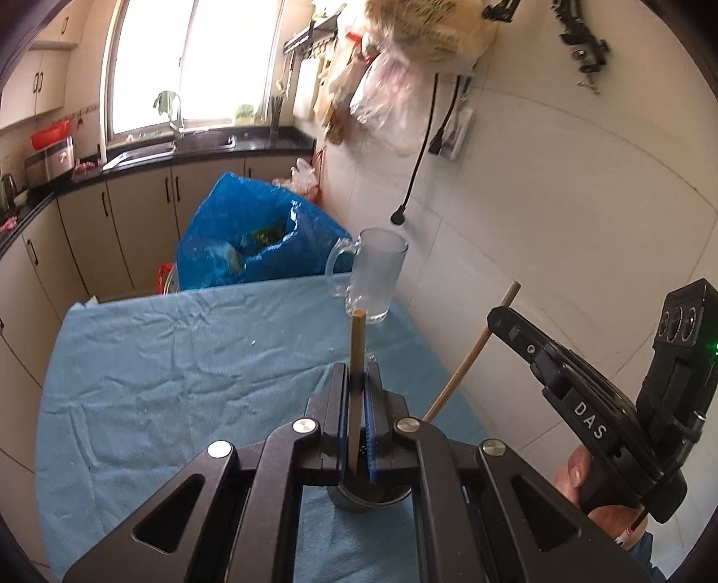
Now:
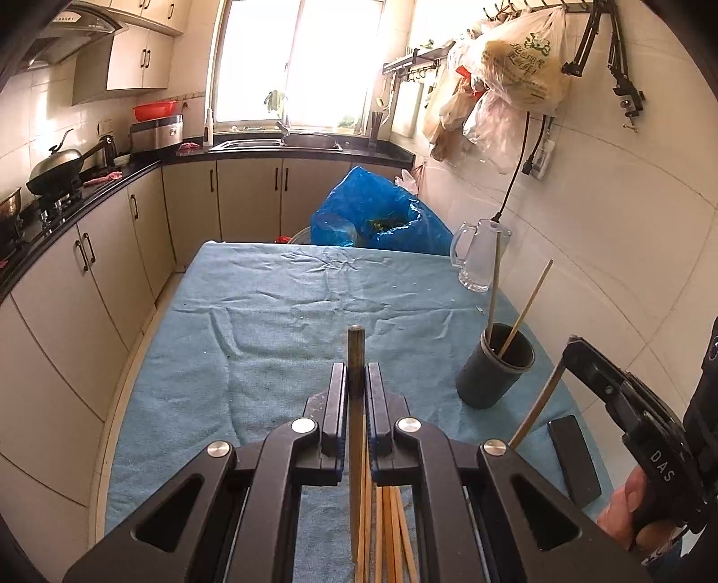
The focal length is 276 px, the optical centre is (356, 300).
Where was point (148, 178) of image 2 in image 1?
[43, 216]
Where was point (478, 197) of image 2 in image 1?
[380, 185]
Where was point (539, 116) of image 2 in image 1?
[451, 78]
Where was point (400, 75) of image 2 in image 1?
[301, 52]
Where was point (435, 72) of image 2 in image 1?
[334, 44]
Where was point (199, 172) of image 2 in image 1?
[92, 197]
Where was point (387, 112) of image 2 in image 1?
[286, 95]
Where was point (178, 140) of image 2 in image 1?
[70, 165]
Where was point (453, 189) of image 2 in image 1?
[353, 178]
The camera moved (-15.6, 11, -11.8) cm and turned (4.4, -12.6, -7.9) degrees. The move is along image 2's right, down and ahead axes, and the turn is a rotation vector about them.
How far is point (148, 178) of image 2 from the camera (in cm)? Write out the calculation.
Same point in image 1: (43, 216)
Lens distortion: too large to triangulate
Depth: about 101.8 cm
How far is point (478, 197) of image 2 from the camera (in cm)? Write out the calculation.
Same point in image 1: (380, 185)
Lens distortion: too large to triangulate
Depth: about 85.5 cm
